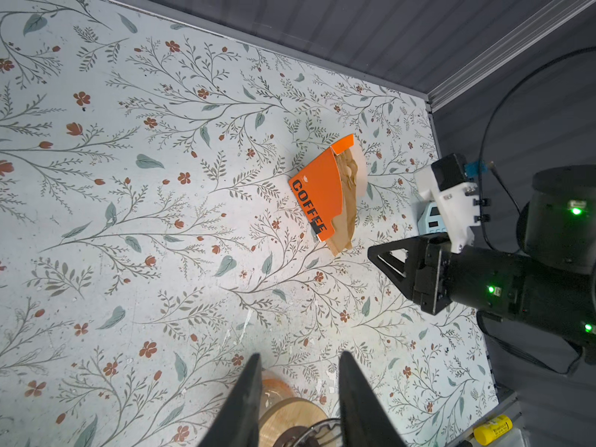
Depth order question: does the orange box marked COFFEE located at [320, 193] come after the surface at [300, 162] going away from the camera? No.
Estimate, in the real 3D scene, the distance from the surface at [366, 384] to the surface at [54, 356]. 32.6 centimetres.
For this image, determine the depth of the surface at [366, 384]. 7.7 centimetres.
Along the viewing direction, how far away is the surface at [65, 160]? 28.9 centimetres.
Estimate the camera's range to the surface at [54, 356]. 25.2 centimetres.
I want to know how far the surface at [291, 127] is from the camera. 44.8 centimetres.
